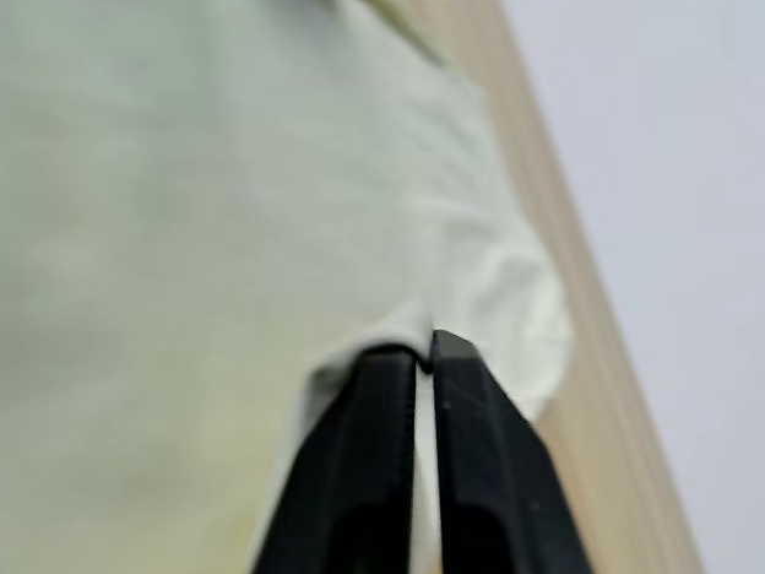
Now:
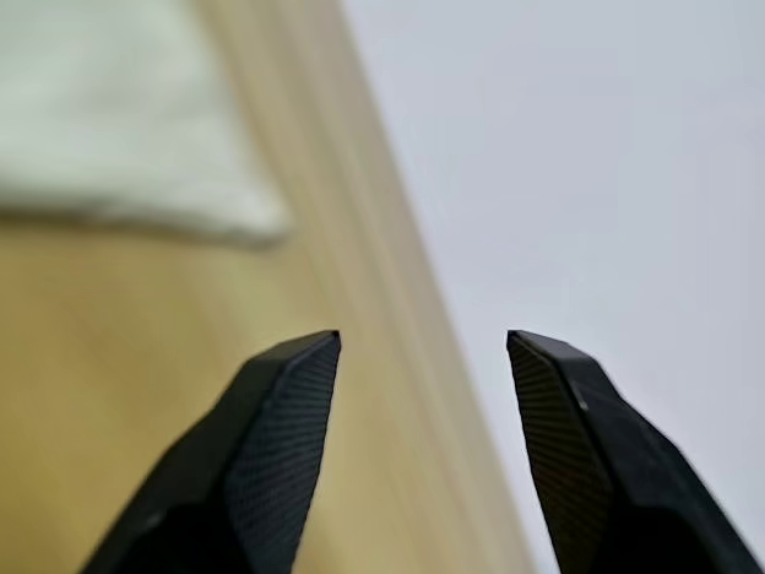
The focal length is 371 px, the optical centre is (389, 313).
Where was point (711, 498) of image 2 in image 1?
on the gripper
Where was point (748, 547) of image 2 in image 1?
on the gripper
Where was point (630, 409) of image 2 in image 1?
on the gripper
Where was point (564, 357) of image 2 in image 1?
on the gripper
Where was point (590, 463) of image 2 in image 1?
on the gripper
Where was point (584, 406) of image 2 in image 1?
on the gripper
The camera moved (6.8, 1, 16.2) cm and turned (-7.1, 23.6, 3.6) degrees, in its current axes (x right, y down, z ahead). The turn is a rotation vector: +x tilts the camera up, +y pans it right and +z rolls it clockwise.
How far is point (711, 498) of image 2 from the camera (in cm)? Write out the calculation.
Match in image 1: it moves with the camera, so can't triangulate
Depth by eye ≈ 5.5 cm
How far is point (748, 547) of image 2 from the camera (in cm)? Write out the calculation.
Match in image 1: it moves with the camera, so can't triangulate
Depth by eye ≈ 4.8 cm
